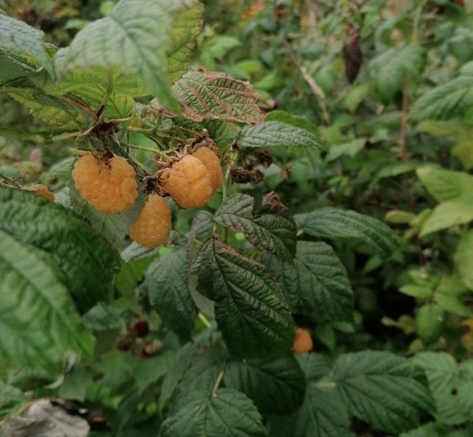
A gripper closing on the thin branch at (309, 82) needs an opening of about 0.7 cm.
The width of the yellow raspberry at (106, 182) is 2.1 cm.
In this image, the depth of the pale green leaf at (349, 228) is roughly 30.2 cm.
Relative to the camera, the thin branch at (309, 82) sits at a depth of 56.4 cm.
